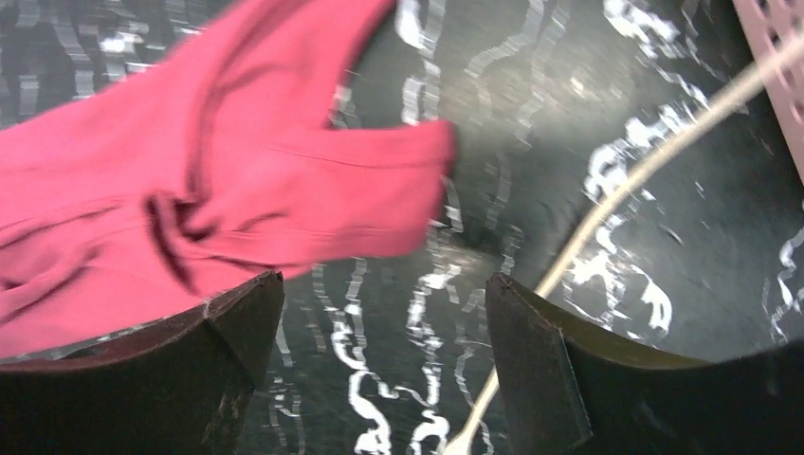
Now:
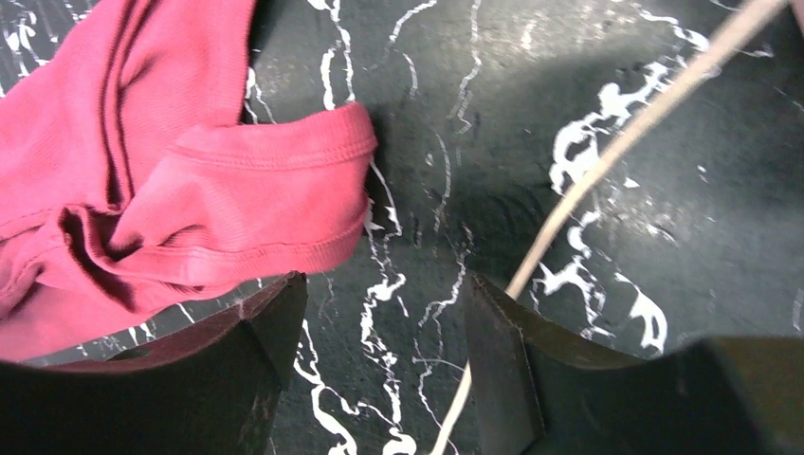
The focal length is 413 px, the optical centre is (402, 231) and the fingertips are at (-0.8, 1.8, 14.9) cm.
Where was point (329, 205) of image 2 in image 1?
[412, 198]
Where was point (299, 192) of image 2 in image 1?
[390, 186]
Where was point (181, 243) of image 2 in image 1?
[262, 228]
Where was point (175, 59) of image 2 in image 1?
[279, 72]
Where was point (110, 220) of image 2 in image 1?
[184, 208]
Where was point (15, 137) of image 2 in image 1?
[98, 130]
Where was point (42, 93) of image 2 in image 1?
[141, 92]
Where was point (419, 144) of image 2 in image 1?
[486, 157]
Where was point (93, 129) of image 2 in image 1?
[183, 127]
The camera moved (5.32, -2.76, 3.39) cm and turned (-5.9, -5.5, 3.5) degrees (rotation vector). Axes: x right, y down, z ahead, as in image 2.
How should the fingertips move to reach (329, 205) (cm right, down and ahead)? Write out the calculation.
In image 1: (412, 198)
Lens distortion: small
With the camera's turn undone = (412, 198) rotated by (5.9, 5.5, -3.5) degrees = (449, 153)
Shift in x = 449 − 329 = 120 px
Pixels from centre = 449 − 402 = 47 px
Depth = (focal length × move right − pixels from centre × move ahead) / shift = (413 × 5.32 − 47 × 3.39) / 120 = (2197.16 − 159.33) / 120 = 2037.83 / 120 = 17.0 cm
Right of the camera = (x − centre x) × depth / focal length = (329 − 402) × 17.0 / 413 = -3.0 cm
Down from the camera = (y − centre y) × depth / focal length = (205 − 231) × 17.0 / 413 = -1.1 cm
Offset = (right, down, depth) − fingertips = (-3.0, -1.1, 17.0) − (-0.8, 1.8, 14.9) = (-2.2, -2.9, 2.1) cm
If I closed now, would that point be between the fingertips? no
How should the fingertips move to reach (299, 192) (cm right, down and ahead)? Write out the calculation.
In image 1: (390, 186)
Lens distortion: small
With the camera's turn undone = (390, 186) rotated by (5.9, 5.5, -3.5) degrees = (426, 142)
Shift in x = 426 − 299 = 127 px
Pixels from centre = 426 − 402 = 24 px
Depth = (focal length × move right − pixels from centre × move ahead) / shift = (413 × 5.32 − 24 × 3.39) / 127 = (2197.16 − 81.36) / 127 = 2115.8 / 127 = 16.7 cm
Right of the camera = (x − centre x) × depth / focal length = (299 − 402) × 16.7 / 413 = -4.2 cm
Down from the camera = (y − centre y) × depth / focal length = (192 − 231) × 16.7 / 413 = -1.6 cm
Offset = (right, down, depth) − fingertips = (-4.2, -1.6, 16.7) − (-0.8, 1.8, 14.9) = (-3.4, -3.4, 1.8) cm
If I closed now, would that point be between the fingertips? no
